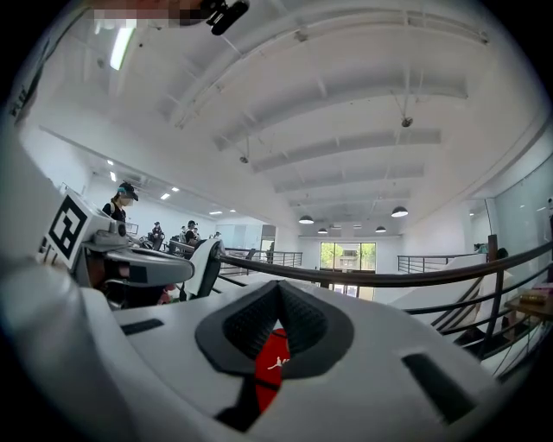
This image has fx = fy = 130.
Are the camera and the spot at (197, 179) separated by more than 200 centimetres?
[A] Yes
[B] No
[A] Yes
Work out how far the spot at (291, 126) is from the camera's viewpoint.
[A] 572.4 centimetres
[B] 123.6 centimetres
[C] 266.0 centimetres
[C] 266.0 centimetres
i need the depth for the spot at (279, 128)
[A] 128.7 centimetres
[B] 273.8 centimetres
[B] 273.8 centimetres
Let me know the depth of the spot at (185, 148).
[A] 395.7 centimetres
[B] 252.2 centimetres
[B] 252.2 centimetres
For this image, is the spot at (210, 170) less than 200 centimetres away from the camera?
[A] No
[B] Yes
[A] No
